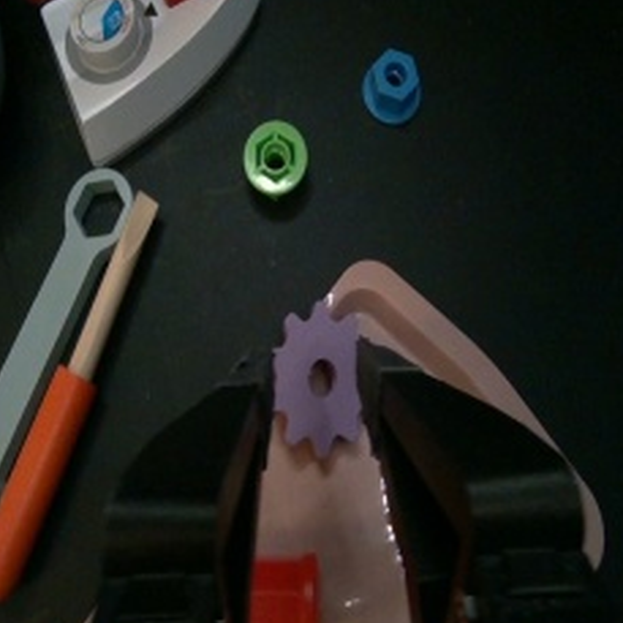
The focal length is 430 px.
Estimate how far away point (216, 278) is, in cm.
22.1
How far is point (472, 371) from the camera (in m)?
0.20
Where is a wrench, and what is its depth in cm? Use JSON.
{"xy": [42, 376], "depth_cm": 19.9}
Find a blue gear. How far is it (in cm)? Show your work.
Location: (390, 82)
Opposite edges: (363, 88), (420, 88)
Size in the image = 420 - 363 = 57 px
True size ≈ 3.2 cm
Distance from the camera = focal length · true size / size in the image = 430 · 3.2 / 57 = 24.1 cm
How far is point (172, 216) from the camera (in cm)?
23.0
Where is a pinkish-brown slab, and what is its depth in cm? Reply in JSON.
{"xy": [463, 349], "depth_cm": 20.5}
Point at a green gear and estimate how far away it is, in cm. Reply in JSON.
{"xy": [273, 159], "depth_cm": 23.1}
